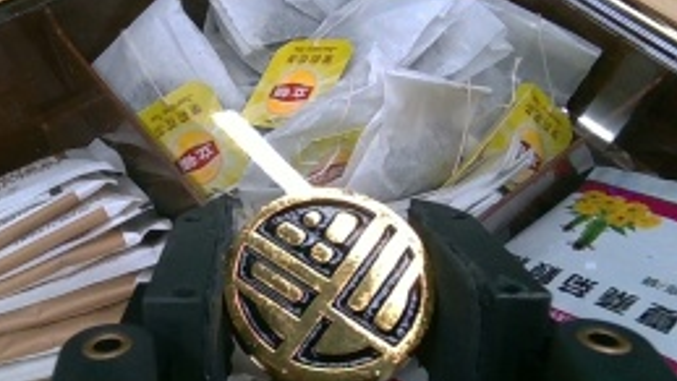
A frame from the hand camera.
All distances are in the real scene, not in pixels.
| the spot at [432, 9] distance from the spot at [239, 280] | 11.1 cm |
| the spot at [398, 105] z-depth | 15.3 cm |
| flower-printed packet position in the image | [660, 257] |
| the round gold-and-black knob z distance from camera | 8.5 cm |
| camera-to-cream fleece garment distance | cream fleece garment not visible |
